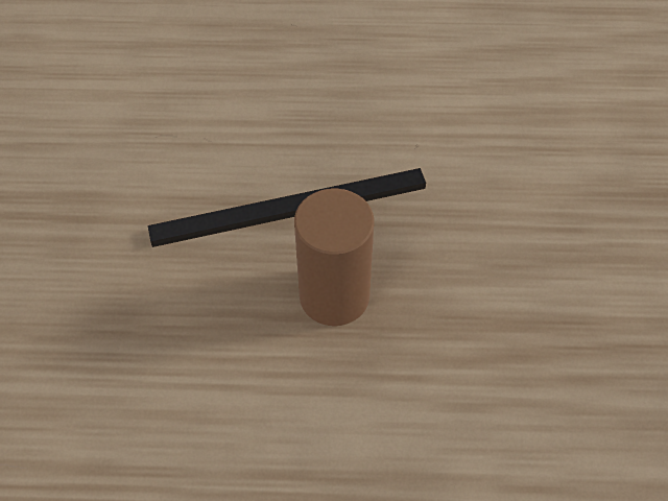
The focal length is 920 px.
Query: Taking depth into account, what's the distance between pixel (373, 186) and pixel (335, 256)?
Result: Around 8.2cm
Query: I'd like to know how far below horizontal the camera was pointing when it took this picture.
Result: Around 57°
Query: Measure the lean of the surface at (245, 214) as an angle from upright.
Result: Around 89°
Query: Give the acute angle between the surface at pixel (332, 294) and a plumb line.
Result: Around 0°
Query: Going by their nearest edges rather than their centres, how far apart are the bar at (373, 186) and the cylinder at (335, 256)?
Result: Around 2.7cm
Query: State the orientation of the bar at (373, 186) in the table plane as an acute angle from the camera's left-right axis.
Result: Around 15°
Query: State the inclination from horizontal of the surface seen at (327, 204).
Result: Around 0°
